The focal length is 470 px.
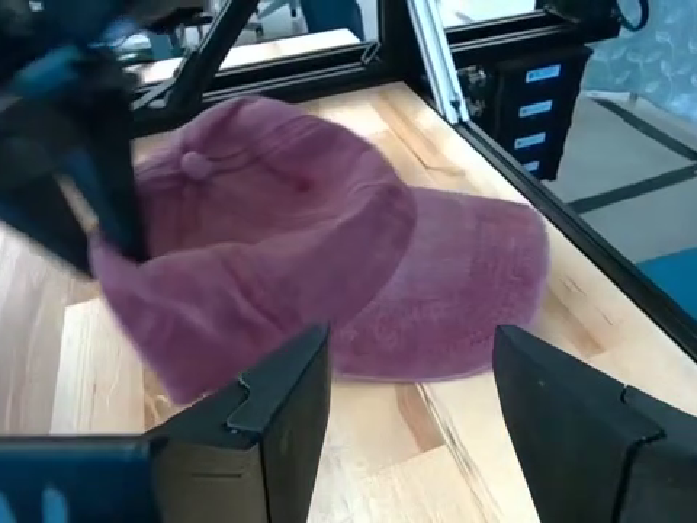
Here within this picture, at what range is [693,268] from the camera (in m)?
0.519

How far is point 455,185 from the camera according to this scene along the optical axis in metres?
0.355

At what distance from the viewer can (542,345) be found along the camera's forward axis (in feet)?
0.291

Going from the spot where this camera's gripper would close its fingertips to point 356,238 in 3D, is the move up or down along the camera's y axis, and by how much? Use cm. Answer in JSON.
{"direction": "up", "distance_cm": 3.0}

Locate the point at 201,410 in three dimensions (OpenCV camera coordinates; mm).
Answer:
(-21, 21, 67)

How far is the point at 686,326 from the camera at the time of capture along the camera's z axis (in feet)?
0.794

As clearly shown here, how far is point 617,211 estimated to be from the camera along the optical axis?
1530 mm

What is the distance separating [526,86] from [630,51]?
6.317 ft

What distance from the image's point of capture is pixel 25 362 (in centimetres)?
26.9

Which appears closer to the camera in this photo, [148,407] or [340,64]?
[148,407]

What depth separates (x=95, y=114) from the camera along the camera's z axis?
7.82 inches

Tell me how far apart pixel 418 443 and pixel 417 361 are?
4.1cm

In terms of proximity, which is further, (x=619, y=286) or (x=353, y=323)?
(x=619, y=286)

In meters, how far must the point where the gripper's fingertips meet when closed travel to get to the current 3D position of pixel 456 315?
0.138

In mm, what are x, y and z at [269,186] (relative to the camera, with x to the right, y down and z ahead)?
(-39, -38, 241)

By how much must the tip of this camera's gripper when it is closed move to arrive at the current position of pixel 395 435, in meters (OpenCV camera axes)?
(0.005, 0.061, 0.110)

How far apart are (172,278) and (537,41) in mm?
484

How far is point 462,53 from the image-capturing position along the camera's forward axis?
487mm

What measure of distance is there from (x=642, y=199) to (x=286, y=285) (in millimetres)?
1731

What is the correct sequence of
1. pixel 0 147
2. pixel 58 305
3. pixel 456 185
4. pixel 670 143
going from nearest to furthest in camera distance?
pixel 0 147 → pixel 58 305 → pixel 456 185 → pixel 670 143

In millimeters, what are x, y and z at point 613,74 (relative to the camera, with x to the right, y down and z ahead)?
(1228, -864, 2084)

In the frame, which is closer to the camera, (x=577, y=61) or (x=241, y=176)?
(x=241, y=176)

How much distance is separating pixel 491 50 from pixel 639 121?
6.145 ft

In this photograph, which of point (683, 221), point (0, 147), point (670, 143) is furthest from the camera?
point (670, 143)

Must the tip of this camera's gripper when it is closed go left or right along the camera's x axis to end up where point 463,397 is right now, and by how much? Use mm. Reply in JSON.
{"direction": "right", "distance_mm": 39}

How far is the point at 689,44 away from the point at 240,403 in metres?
2.344

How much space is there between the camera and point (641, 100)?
6.832ft
